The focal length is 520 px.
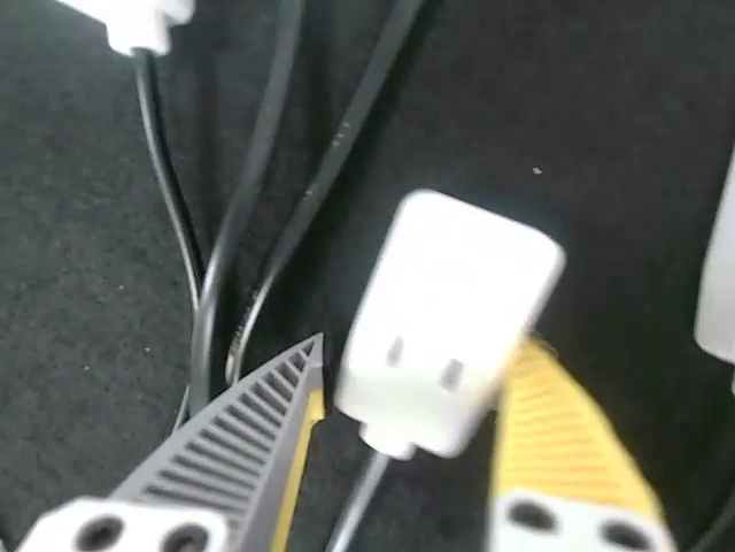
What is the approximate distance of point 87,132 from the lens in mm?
129

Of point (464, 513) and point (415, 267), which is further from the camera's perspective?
point (464, 513)

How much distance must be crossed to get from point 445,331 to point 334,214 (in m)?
0.037

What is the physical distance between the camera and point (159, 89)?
124mm

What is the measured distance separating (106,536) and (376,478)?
73mm

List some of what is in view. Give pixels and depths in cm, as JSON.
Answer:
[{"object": "white outlet socket", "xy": [450, 308], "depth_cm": 11.0}]

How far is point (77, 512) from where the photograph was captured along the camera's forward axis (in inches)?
2.91

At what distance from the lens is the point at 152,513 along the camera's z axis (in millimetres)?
75

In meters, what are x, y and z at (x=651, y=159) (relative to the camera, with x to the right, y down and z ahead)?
(0.064, -0.024, 0.113)

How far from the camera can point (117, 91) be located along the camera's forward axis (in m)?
0.126

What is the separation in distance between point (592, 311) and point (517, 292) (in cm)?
2.7

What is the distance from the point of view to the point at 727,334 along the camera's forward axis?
11.3cm

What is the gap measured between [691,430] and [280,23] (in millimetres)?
132

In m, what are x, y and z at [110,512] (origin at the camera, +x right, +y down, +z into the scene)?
(-0.035, 0.035, 0.075)

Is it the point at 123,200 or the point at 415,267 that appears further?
the point at 123,200

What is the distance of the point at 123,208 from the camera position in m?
0.130

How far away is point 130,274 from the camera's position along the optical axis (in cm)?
13.3
